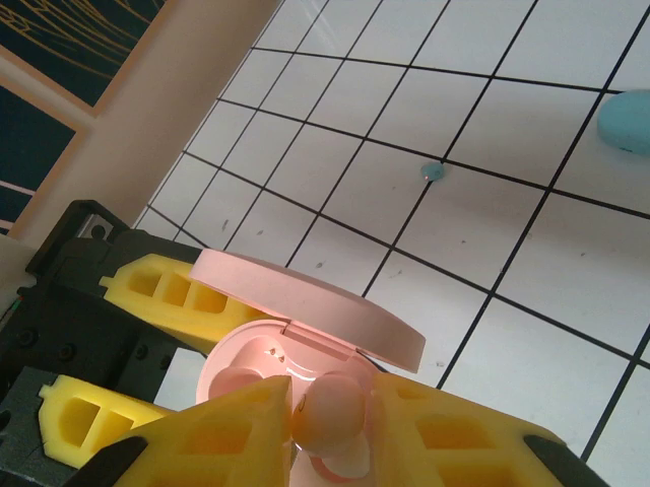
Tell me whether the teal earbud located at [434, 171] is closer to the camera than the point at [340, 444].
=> No
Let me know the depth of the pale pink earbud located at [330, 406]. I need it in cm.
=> 9.2 cm
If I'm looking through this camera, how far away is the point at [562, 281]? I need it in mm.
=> 301 mm
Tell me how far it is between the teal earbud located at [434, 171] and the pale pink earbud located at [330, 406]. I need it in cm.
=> 32.1 cm
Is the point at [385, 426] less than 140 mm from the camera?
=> Yes
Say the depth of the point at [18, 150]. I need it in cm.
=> 54.1 cm
